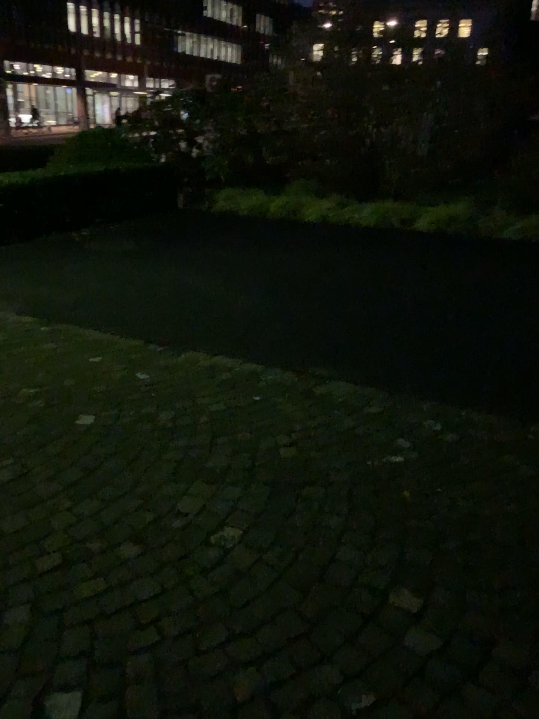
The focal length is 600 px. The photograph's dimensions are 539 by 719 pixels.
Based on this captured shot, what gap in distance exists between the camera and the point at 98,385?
3.26m

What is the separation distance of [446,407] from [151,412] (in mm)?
1536

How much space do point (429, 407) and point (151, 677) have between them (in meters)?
2.06

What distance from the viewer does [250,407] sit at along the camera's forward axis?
3.07 m

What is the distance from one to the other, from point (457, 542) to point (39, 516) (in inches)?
59.2

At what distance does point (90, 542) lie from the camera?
2059 millimetres

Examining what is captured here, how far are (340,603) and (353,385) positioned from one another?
1.71 metres

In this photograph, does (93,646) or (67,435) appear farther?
(67,435)

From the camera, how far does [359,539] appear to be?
2.11m

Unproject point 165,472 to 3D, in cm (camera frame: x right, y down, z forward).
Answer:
(-43, 50, 248)

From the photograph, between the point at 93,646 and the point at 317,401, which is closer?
the point at 93,646

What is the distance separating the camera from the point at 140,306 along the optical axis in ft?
15.3

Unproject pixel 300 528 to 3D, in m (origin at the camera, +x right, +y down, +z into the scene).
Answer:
(0.12, 0.63, 2.15)

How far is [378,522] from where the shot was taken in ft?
7.23

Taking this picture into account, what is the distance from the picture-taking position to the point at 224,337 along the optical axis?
161 inches

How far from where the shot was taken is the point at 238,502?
7.52 feet

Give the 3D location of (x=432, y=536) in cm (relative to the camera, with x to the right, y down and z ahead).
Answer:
(59, 66, 214)

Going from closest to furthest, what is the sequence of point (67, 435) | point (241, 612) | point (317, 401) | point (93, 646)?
point (93, 646) < point (241, 612) < point (67, 435) < point (317, 401)

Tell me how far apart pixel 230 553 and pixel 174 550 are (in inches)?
7.5

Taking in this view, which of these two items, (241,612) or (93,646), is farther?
(241,612)

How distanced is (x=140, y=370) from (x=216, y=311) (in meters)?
1.27

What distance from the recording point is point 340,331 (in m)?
4.27

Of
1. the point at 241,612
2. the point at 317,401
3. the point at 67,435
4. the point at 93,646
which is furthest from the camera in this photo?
the point at 317,401
